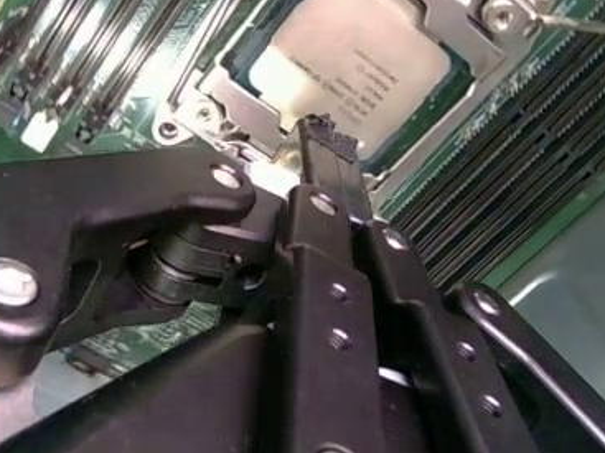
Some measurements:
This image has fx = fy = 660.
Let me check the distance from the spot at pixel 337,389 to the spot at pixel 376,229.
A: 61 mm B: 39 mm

A

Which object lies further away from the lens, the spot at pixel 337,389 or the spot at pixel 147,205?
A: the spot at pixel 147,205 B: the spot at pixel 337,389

A

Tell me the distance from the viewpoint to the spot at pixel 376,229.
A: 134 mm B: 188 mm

A

